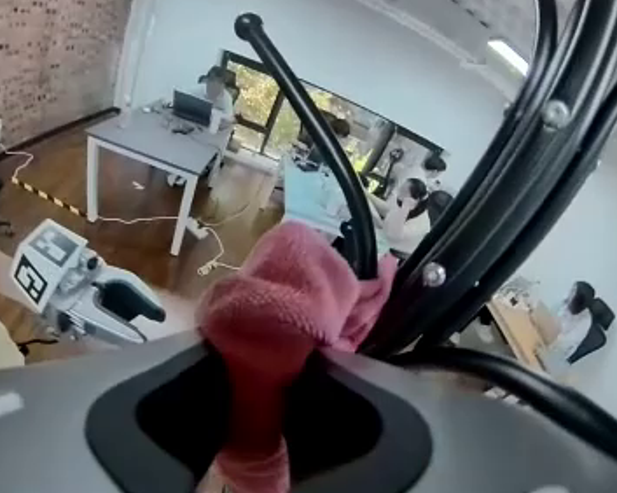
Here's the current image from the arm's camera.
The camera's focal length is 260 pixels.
[INFO] the spot at column 110, row 201 z distance from camera: 1.90 m
[INFO] the spot at column 247, row 4 z distance from camera: 2.26 m
[INFO] the spot at column 422, row 119 z distance from camera: 3.31 m
[INFO] the spot at column 432, row 16 z distance from camera: 2.06 m
[INFO] the spot at column 278, row 317 z distance from camera: 0.09 m
